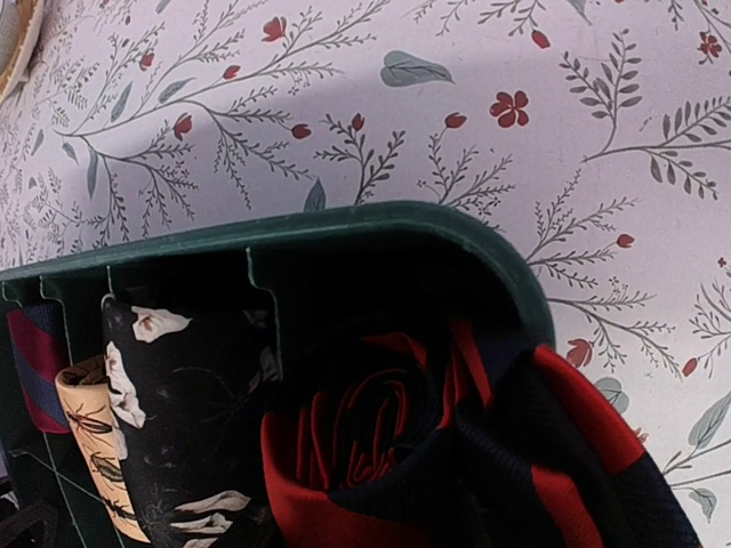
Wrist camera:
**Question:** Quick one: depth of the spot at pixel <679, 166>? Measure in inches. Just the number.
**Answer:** 4.6

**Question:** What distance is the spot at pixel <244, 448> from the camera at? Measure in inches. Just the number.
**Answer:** 3.3

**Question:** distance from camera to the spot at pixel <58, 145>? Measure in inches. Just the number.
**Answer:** 9.7

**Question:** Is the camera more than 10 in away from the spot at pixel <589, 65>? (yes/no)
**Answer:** no

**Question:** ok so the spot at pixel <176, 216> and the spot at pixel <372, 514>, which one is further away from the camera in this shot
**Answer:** spot at pixel <176, 216>

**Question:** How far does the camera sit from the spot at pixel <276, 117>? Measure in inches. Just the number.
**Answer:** 6.8

